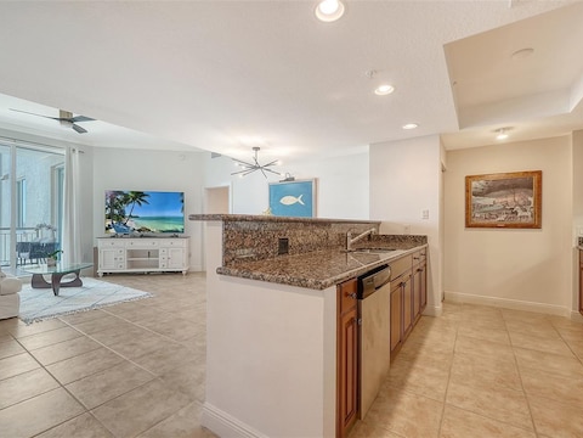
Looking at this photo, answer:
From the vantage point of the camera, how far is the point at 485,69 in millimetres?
2592

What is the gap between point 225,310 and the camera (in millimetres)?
1574

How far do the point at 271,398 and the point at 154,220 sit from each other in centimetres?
598

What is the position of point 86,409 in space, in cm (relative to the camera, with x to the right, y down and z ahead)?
(-128, 119, 174)

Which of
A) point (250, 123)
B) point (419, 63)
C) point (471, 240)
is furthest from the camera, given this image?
point (471, 240)

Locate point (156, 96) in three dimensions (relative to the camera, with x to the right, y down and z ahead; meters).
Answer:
(-1.31, -1.18, 2.68)

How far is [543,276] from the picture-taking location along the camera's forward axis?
3.70 metres

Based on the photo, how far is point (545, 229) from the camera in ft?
12.1

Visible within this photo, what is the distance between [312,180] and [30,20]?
4482mm

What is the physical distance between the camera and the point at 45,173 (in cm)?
578

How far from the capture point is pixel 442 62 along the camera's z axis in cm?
202

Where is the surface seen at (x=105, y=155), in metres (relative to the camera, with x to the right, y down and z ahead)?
(-4.27, -1.46, 6.35)

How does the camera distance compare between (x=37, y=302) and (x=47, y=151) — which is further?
(x=47, y=151)

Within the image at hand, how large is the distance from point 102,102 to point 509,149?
16.6ft

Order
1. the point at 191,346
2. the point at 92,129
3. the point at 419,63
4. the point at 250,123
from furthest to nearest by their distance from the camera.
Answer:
the point at 92,129, the point at 250,123, the point at 191,346, the point at 419,63

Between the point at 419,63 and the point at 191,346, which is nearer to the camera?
the point at 419,63

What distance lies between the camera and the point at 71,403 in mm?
1795

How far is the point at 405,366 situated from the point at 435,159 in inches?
99.2

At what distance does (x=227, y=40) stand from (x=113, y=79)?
4.02 feet

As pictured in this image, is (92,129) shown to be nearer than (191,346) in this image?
No

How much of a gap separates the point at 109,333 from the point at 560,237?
5500 mm

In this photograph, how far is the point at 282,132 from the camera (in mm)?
3737

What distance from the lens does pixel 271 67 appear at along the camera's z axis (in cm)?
212
